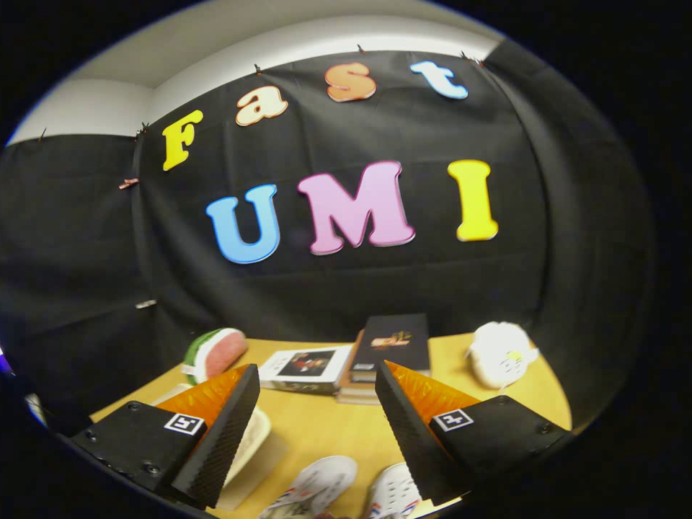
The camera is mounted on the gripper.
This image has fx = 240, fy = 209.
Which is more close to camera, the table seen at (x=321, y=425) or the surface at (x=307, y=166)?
table seen at (x=321, y=425)

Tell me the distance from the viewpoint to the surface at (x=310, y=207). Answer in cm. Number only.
77.7

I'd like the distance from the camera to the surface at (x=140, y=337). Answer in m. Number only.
0.714

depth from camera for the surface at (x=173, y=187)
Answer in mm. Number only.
831

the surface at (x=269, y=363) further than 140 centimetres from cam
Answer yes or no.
no

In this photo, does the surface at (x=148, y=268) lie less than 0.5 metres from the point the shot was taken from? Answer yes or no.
no

